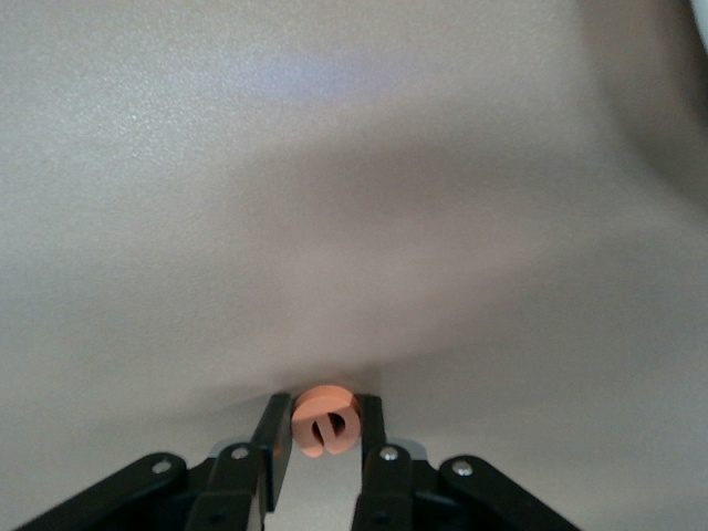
Does point <38, 482> lie farther from the camera than point <684, 125>? Return JSON.
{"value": true}
Find the depth of point <565, 416>. Report lengths in millimeters. Return JSON.
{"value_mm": 161}
Along the viewing direction, how far away is point <689, 456>, in millimeters? Return JSON.
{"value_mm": 166}
Please report the distance between the lens and point <222, 292>. Report lengths in millimeters. Return JSON.
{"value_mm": 146}
